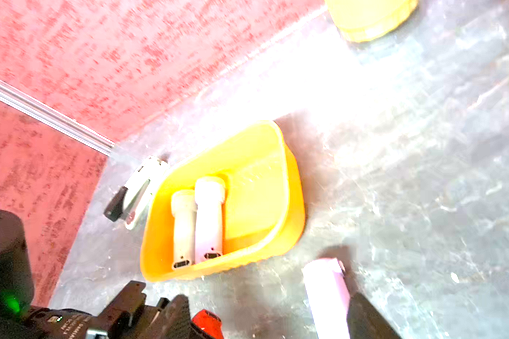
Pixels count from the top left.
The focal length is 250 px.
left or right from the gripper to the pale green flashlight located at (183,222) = left
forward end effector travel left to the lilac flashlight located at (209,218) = 219 mm
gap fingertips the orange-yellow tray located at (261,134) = 260 mm
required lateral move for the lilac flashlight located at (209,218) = left
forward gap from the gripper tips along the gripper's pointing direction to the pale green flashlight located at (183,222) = 236 mm
